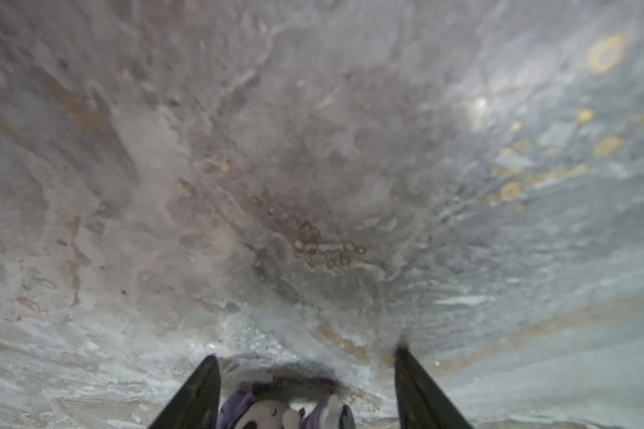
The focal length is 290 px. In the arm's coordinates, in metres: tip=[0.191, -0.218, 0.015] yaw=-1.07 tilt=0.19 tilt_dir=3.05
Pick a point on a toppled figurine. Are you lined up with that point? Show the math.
Toppled figurine: pixel (272, 426)
Spot straight below the gripper: (310, 352)
Offset right in the image ≈ -0.013 m
Offset up in the image ≈ -0.025 m
Image right, in the arm's axes = (cos(yaw), sin(yaw)) = (cos(-1.07), sin(-1.07)) = (0.480, -0.877)
Image up, in the arm's axes = (-sin(yaw), cos(yaw)) = (0.877, 0.480)
Move = offset right × image right + offset up × image up = -0.013 × (0.480, -0.877) + (-0.025) × (0.877, 0.480) = (-0.028, -0.001) m
Goal = tip + move = (0.191, -0.218) + (-0.028, -0.001) = (0.163, -0.219) m
Distance to move = √((-0.028)² + (-0.001)²) = 0.028 m
Lined up (within 0.02 m)? 0.028 ≥ 0.02, so no
